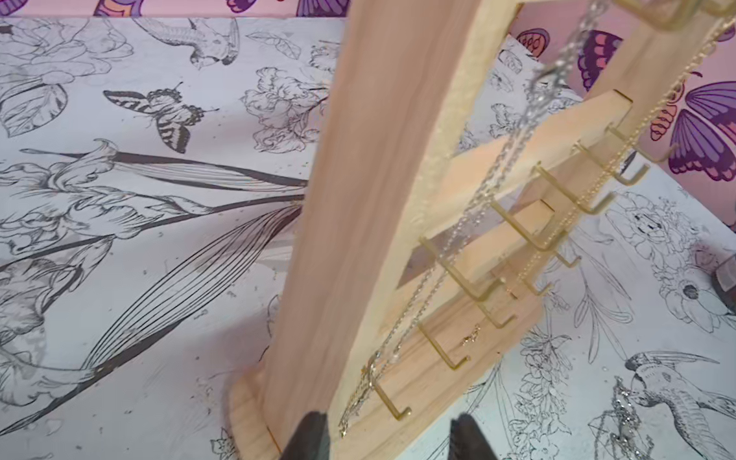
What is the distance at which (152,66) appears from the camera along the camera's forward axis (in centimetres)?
43.1

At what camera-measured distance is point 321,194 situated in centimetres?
13.1

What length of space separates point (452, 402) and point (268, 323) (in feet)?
0.44

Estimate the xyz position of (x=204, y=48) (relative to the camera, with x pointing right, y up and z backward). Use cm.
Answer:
(-17.7, 18.6, -47.1)

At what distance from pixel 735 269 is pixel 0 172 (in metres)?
0.65

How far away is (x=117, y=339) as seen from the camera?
27.5cm

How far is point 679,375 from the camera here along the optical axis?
1.219 feet

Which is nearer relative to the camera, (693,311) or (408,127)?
(408,127)

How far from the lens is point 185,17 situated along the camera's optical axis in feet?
1.64

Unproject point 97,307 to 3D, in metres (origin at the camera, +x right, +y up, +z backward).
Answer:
(-0.165, -0.043, -0.284)

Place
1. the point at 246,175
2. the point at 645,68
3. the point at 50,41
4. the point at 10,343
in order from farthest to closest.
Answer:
1. the point at 50,41
2. the point at 246,175
3. the point at 10,343
4. the point at 645,68

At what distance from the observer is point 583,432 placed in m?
0.32

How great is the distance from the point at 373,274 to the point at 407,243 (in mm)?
13

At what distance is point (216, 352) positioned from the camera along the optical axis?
0.936 feet

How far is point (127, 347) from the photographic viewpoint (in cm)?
27.4

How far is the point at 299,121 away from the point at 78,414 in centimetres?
28.5

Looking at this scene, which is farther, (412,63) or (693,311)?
(693,311)

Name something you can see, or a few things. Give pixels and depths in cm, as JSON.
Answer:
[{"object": "table", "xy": [59, 448], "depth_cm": 23.9}]
